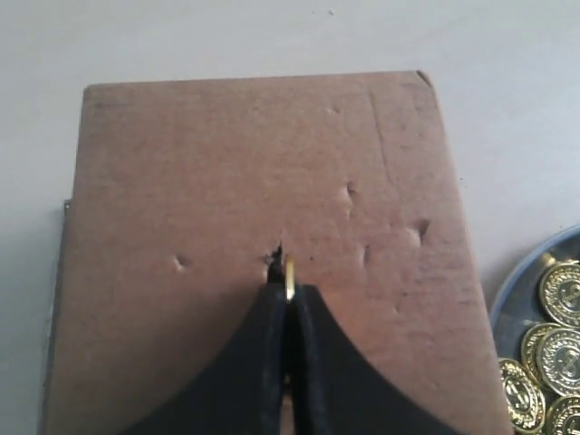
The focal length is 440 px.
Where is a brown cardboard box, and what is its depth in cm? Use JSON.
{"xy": [182, 181], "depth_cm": 15.8}
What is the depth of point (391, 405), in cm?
6.6
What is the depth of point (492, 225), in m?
0.27
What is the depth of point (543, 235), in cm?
26.6
